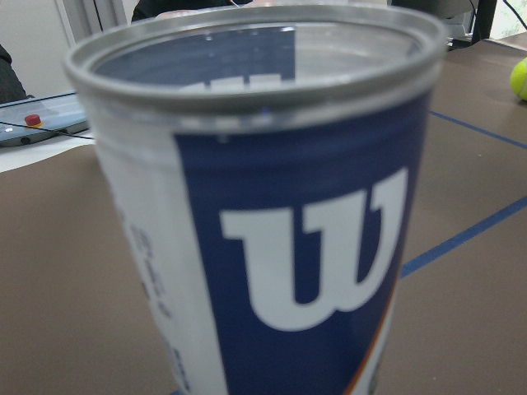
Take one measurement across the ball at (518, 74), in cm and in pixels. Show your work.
True size ≈ 4.8 cm
Endpoints: (518, 63), (518, 96)
Size in pixels = 96 - 63 = 33 px
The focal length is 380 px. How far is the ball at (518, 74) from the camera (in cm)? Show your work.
Distance from the camera = focal length × true size / size in pixels = 380 × 4.8 / 33 = 55.3 cm
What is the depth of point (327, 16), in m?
0.103
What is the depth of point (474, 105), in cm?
57.3
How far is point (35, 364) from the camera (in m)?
0.258
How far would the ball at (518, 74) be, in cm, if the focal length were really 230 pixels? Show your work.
Distance from the camera = focal length × true size / size in pixels = 230 × 4.8 / 33 = 33.5 cm
